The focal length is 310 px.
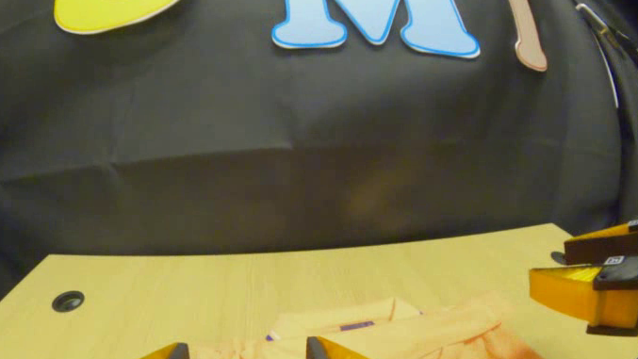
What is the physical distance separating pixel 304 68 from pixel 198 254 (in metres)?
0.387

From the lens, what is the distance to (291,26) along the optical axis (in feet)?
1.307

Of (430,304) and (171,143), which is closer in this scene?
(430,304)

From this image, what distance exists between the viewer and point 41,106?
35.9 centimetres

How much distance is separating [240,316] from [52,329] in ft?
0.842

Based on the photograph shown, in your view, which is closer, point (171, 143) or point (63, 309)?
point (63, 309)

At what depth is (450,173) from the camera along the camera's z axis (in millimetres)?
494

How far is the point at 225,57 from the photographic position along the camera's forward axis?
0.401 metres

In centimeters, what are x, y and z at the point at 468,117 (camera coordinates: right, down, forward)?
(26.8, -12.8, 47.5)

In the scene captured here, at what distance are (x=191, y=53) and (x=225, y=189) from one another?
25.2cm

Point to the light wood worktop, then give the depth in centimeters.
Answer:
[170, 312], 29.9 centimeters

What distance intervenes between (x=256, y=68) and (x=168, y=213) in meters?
0.301

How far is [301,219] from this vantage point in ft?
1.571

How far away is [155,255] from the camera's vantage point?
463mm

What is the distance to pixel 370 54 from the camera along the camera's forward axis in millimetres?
423

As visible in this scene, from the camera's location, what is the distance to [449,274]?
40.3 centimetres

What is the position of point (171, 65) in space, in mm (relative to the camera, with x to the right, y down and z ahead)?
(-212, -207, 392)

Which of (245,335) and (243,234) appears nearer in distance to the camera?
(245,335)
